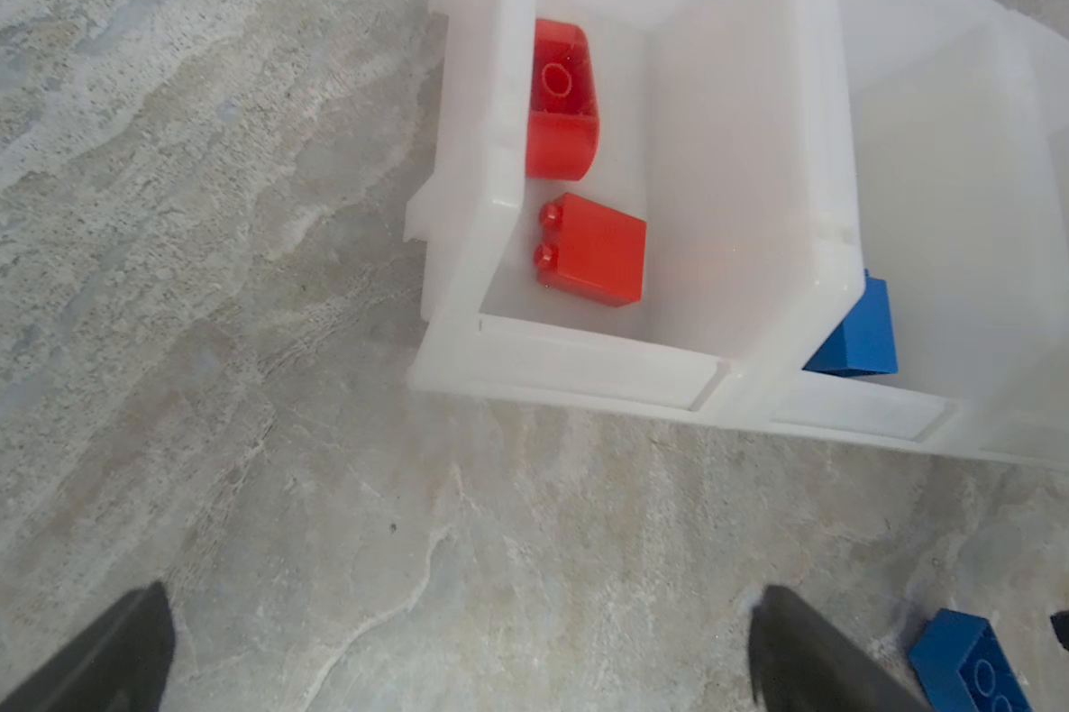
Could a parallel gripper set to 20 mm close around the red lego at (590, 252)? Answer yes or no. no
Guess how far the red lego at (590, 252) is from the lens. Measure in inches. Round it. 9 in
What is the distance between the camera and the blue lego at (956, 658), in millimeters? 259 mm
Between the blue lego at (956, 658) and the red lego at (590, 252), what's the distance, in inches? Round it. 9 in
